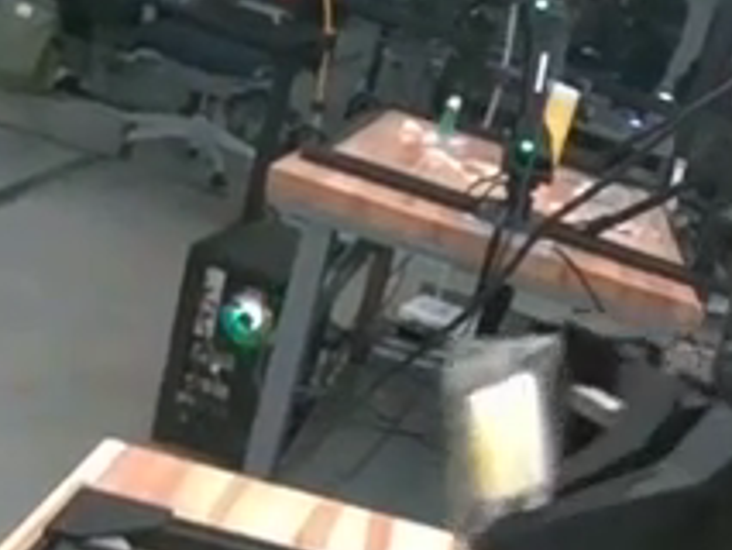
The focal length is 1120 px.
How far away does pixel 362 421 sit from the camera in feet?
8.746

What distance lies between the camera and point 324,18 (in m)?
4.386

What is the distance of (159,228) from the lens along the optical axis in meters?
4.131

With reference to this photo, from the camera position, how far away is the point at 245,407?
100.26 inches

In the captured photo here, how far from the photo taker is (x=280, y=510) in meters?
0.834

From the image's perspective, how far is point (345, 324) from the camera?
2.947 metres

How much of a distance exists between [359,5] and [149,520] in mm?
3852

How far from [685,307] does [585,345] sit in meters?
1.522

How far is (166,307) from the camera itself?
3490mm

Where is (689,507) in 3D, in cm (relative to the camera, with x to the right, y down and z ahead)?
(8.2, 5.9, 27.4)

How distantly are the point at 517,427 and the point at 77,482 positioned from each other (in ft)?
1.914

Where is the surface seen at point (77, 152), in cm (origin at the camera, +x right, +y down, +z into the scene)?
(-107.2, -45.1, 476.5)

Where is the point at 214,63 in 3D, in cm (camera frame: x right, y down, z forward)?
(-53.2, -78.0, 456.7)

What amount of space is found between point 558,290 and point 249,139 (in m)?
3.104

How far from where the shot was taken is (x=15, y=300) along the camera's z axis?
128.56 inches

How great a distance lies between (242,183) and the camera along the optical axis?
4776 mm
